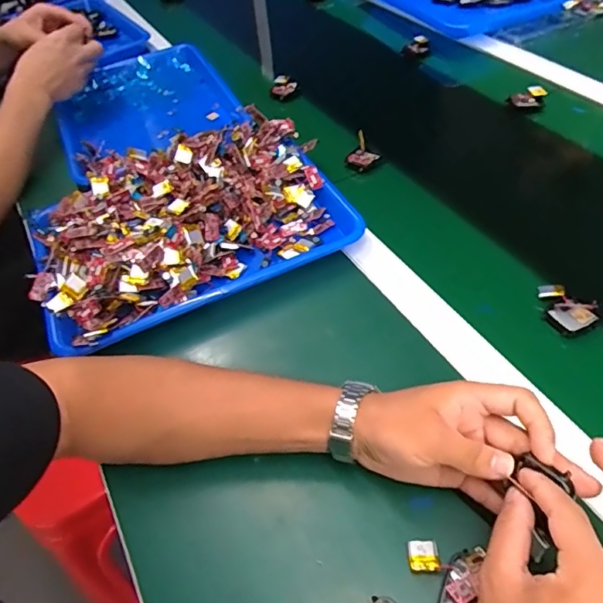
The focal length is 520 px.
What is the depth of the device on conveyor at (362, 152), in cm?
66.3
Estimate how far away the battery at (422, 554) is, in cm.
34.6
